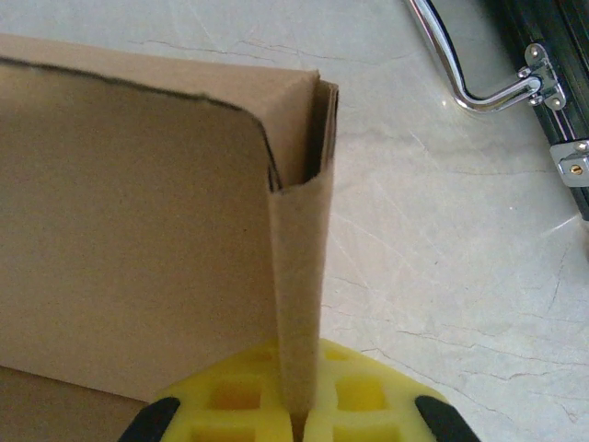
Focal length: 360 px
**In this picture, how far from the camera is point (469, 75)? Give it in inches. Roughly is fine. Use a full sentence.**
The z-distance from the camera to point (469, 75) is 8 inches.

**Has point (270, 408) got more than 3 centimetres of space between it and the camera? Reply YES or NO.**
YES.

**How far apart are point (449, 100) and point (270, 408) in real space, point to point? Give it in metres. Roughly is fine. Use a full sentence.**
The Euclidean distance from point (449, 100) to point (270, 408) measures 0.20 metres.

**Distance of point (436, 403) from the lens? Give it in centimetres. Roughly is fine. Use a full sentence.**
Measured from the camera, point (436, 403) is 6 centimetres away.

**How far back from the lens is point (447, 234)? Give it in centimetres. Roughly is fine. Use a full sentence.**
Measured from the camera, point (447, 234) is 21 centimetres away.

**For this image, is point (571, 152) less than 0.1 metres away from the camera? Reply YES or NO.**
NO.

